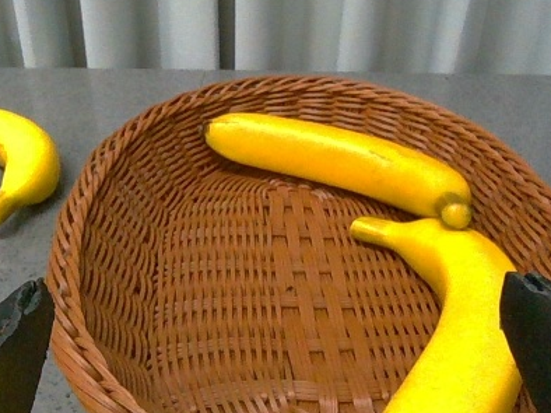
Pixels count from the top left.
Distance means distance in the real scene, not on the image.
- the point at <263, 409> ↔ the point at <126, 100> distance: 38 cm
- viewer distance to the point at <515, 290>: 10 cm
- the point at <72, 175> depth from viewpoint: 42 cm
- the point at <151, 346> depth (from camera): 27 cm
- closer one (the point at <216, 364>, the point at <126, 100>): The point at <216, 364>
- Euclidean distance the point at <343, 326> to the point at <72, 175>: 24 cm
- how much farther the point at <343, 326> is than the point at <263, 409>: 4 cm
